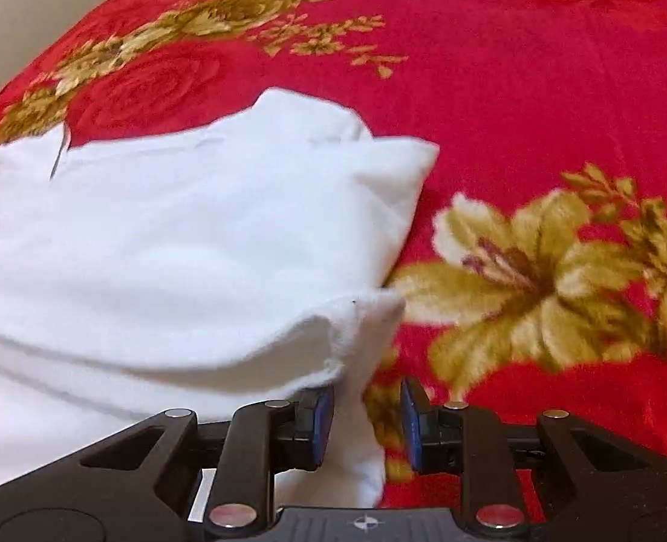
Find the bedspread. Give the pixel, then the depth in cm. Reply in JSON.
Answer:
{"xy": [614, 54], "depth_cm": 33.3}

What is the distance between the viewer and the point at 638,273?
20.1 centimetres

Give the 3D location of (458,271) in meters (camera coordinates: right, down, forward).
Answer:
(0.063, 0.000, 0.224)

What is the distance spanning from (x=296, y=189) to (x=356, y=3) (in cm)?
36.0

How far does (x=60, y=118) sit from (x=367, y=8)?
15.11 inches

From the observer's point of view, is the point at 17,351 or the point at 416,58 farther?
the point at 416,58

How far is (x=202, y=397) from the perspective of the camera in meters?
0.17

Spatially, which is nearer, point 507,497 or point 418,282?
point 507,497

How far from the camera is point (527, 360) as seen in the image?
189 millimetres

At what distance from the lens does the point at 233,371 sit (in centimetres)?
16.6

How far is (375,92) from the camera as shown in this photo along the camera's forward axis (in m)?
0.33

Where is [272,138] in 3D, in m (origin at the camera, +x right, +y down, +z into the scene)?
(-0.041, -0.088, 0.290)

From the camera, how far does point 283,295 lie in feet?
0.59

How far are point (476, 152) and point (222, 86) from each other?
24.5 centimetres

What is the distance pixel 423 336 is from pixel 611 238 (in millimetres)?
122

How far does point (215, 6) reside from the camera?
1.836 ft

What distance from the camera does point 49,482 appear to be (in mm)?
58

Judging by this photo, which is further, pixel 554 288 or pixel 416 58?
pixel 416 58
